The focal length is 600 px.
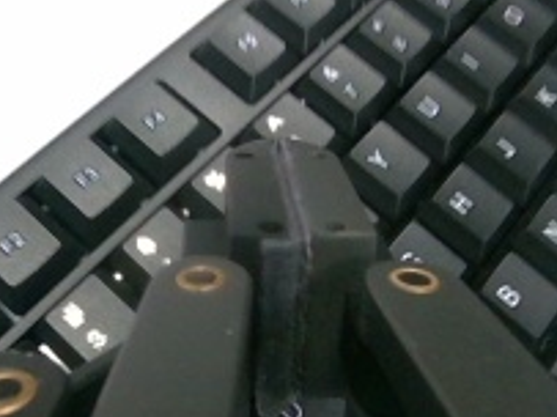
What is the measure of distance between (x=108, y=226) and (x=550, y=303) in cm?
8.9

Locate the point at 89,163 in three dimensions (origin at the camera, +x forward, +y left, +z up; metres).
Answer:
(0.117, 0.038, 0.009)

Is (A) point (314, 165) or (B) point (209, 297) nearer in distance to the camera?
(B) point (209, 297)

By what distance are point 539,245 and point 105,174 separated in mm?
90

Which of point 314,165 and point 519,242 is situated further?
point 519,242

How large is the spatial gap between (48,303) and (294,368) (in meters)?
0.049

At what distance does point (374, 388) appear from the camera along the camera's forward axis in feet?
0.254

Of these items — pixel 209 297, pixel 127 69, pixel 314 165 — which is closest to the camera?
pixel 209 297

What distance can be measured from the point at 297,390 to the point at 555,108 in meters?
0.094

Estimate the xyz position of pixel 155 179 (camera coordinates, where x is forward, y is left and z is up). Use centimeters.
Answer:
(12.1, 2.5, 0.6)

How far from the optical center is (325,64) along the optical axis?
0.136m

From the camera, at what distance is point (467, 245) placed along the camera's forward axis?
124 mm

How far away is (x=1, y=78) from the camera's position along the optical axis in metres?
0.146

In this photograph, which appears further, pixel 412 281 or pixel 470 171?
pixel 470 171

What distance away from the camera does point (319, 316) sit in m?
0.084

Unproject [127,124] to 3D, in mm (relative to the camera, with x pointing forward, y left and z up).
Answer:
(121, 31, 17)

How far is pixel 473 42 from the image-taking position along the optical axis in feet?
0.480

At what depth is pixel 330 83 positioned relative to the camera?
0.134 metres

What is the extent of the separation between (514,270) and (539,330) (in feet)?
0.042

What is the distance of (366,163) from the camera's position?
0.127 metres

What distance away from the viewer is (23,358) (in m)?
0.063

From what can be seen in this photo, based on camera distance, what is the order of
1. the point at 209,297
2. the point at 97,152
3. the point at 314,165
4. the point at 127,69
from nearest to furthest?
the point at 209,297 → the point at 314,165 → the point at 97,152 → the point at 127,69
